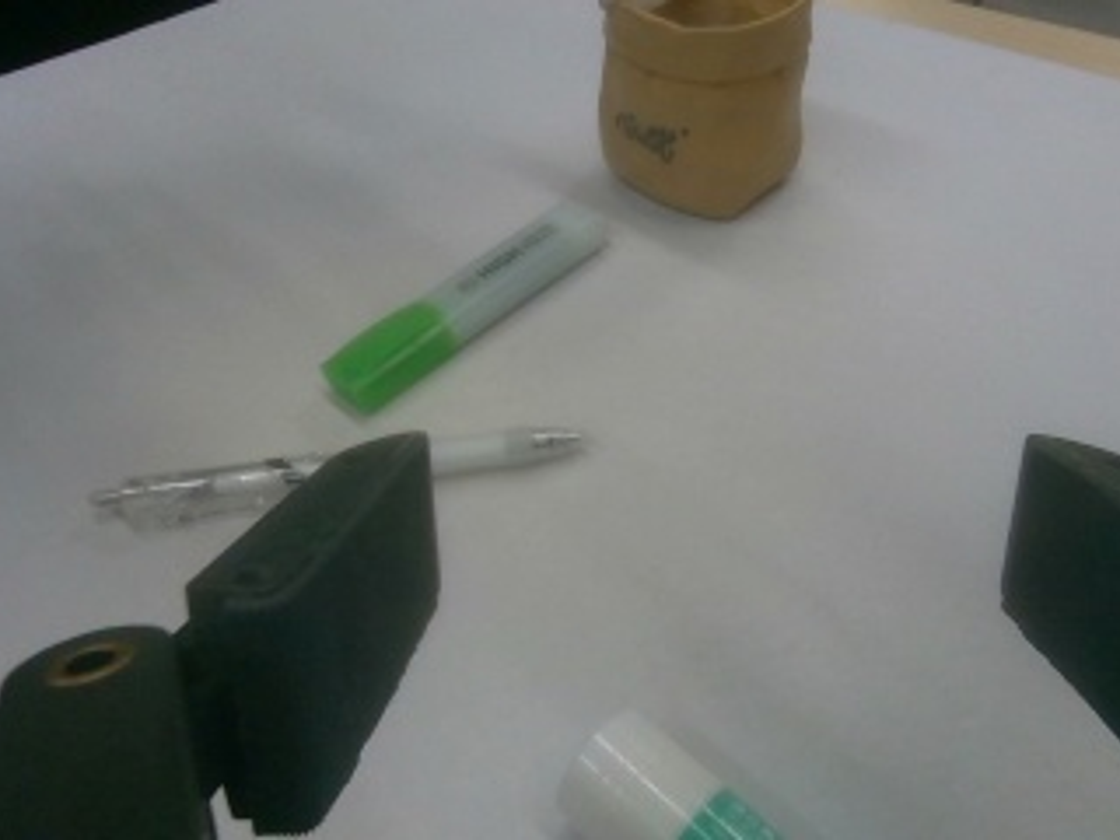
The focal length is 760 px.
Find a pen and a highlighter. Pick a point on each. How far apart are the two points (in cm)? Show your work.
Pen: at (169, 498), depth ≈ 22.5 cm
Highlighter: at (418, 341), depth ≈ 25.6 cm
Gap across the image ≈ 8.2 cm
Depth gap = 25.6 - 22.5 = 3.1 cm
Distance = sqrt(gap across the image^2 + depth gap^2) = sqrt(8.2^2 + 3.1^2) = 8.8 cm
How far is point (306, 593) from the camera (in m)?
0.065
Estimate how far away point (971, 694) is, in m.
0.181
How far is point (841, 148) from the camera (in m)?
0.344
